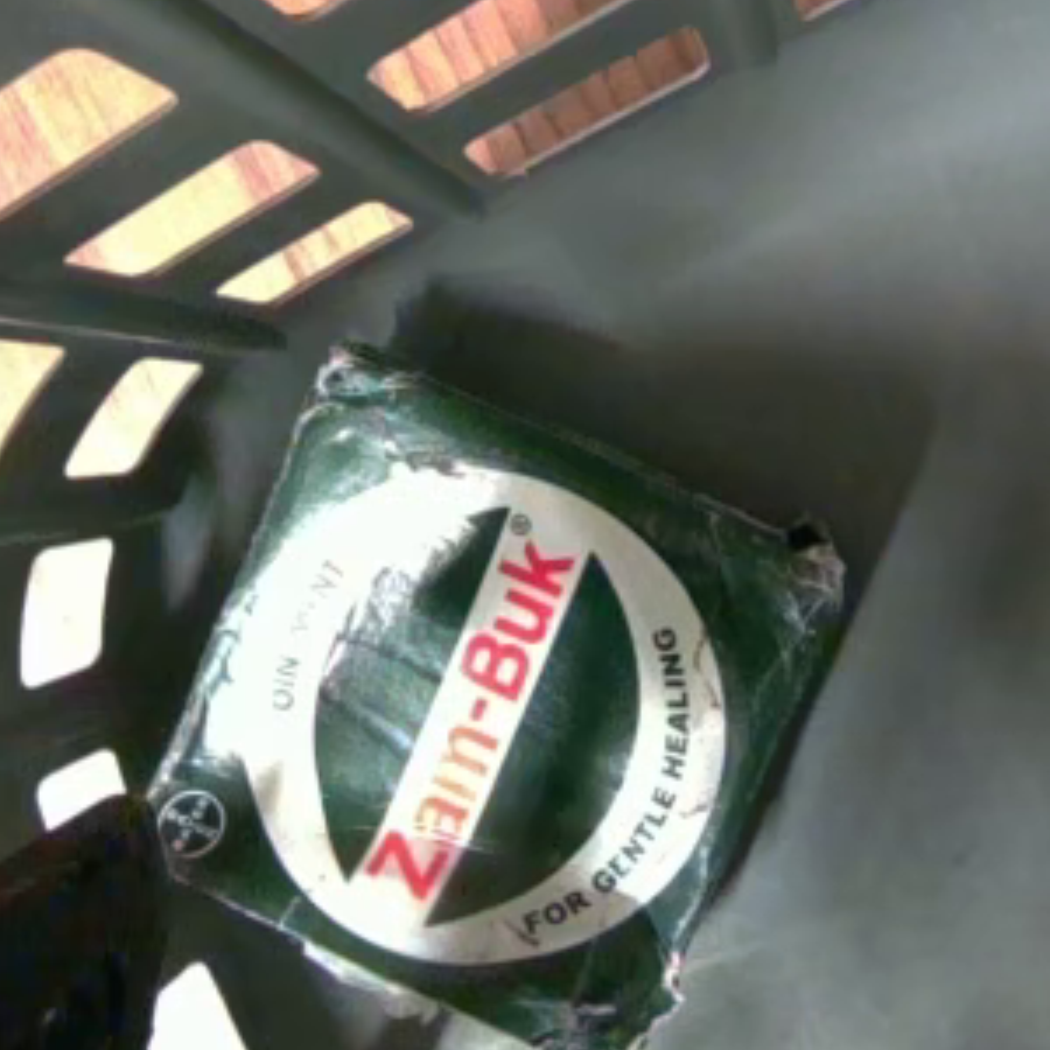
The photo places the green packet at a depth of 5.1 inches.
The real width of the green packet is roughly 2.6 inches.
